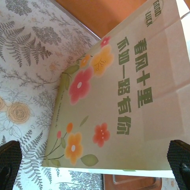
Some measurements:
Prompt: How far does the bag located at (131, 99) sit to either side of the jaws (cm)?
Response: 4.1 to the right

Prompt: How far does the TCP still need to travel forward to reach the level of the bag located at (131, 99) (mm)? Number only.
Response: 79

